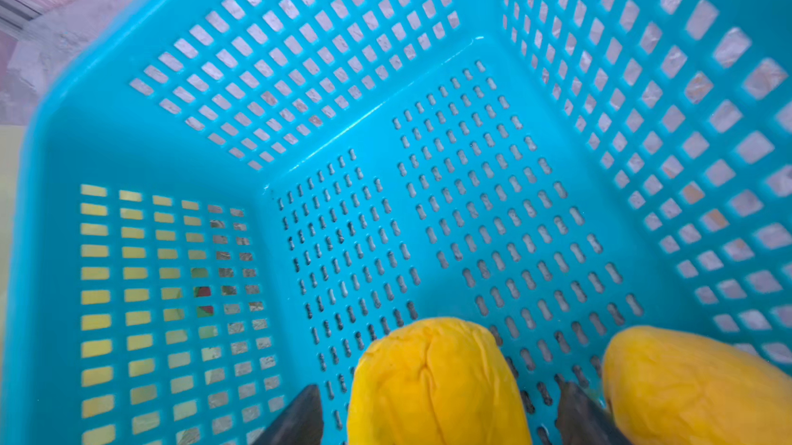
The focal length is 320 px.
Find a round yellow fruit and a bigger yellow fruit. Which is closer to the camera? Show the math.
Round yellow fruit: at (437, 415), depth ≈ 10.7 cm
Bigger yellow fruit: at (720, 419), depth ≈ 8.4 cm
Compare the depths: 8.4 < 10.7
Closer to the camera: bigger yellow fruit
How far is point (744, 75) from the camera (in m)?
0.079
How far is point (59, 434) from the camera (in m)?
0.111
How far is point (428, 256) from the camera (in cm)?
18.2
